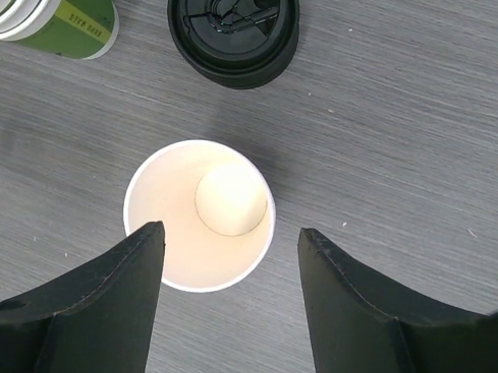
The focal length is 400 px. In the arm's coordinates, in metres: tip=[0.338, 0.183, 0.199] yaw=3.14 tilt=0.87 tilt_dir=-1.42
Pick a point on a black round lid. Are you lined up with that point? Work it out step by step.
Black round lid: pixel (233, 0)
Going straight down, the gripper lands at: (273, 206)
Offset right in the picture ≈ -0.019 m
Offset up in the picture ≈ 0.138 m
Picture right, in the arm's axes = (cos(yaw), sin(yaw)) = (cos(3.14), sin(3.14)) = (-1.000, 0.002)
Picture up, in the arm's axes = (-sin(yaw), cos(yaw)) = (-0.002, -1.000)
Move = offset right × picture right + offset up × picture up = -0.019 × (-1.000, 0.002) + 0.138 × (-0.002, -1.000) = (0.019, -0.138) m
New position = tip + move = (0.338, 0.183) + (0.019, -0.138) = (0.357, 0.045) m
Distance to move = √(0.019² + (-0.138)²) = 0.139 m
Lined up (within 0.02 m)? 0.139 ≥ 0.02, so no
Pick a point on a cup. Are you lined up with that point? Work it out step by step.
Cup: pixel (198, 186)
Going straight down, the gripper lands at: (273, 206)
Offset right in the picture ≈ -0.062 m
Offset up in the picture ≈ 0.016 m
Picture right, in the arm's axes = (cos(yaw), sin(yaw)) = (cos(3.14), sin(3.14)) = (-1.000, 0.002)
Picture up, in the arm's axes = (-sin(yaw), cos(yaw)) = (-0.002, -1.000)
Move = offset right × picture right + offset up × picture up = -0.062 × (-1.000, 0.002) + 0.016 × (-0.002, -1.000) = (0.062, -0.016) m
New position = tip + move = (0.338, 0.183) + (0.062, -0.016) = (0.400, 0.167) m
Distance to move = √(0.062² + (-0.016)²) = 0.064 m
Lined up (within 0.02 m)? 0.064 ≥ 0.02, so no
